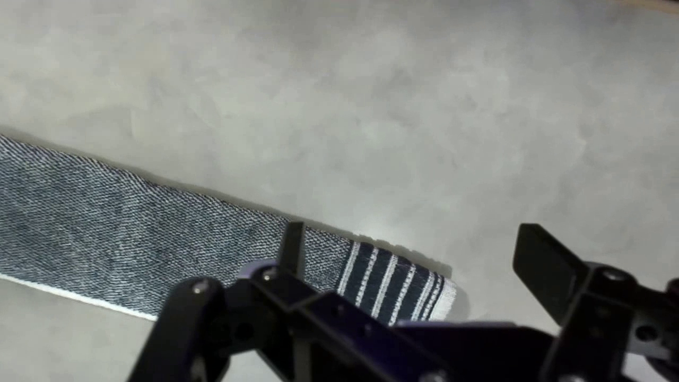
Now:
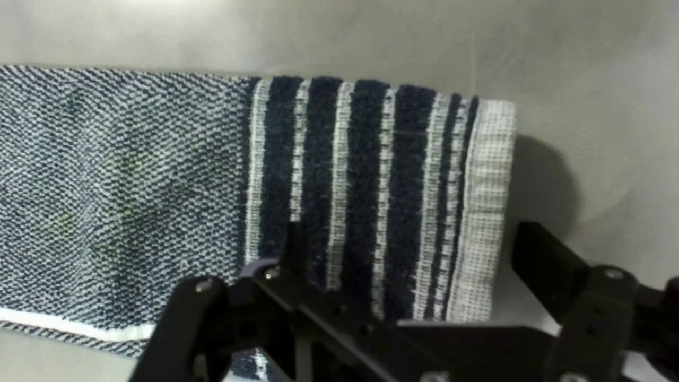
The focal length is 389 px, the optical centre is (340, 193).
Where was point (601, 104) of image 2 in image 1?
[485, 280]
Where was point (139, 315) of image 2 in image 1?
hidden
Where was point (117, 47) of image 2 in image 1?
[276, 199]
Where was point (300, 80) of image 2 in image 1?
[374, 250]
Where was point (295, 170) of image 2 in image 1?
[364, 286]
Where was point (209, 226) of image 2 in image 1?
hidden
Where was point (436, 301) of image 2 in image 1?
hidden
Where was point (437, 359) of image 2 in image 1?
on the gripper
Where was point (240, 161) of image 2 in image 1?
[340, 277]
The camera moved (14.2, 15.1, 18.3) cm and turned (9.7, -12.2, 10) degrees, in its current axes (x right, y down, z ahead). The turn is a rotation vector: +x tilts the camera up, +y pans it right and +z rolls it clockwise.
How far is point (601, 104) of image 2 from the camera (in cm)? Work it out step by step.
Same point in image 1: (485, 280)
Lens distortion: small
With the camera's turn undone = (485, 280) rotated by (-9.7, 12.2, -10) degrees = (623, 328)
Disparity in y = 328 - 104 = 224 px
Pixels from centre = 328 - 193 = 135 px
Depth = (focal length * move down - pixels from centre * move ahead) / disparity = (389 * 15.1 - 135 * 18.3) / 224 = (5873.9 - 2470.5) / 224 = 3403.4 / 224 = 15.2 cm
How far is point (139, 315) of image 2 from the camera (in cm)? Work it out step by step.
Same point in image 1: hidden, so can't triangulate
Depth ~ 18.5 cm
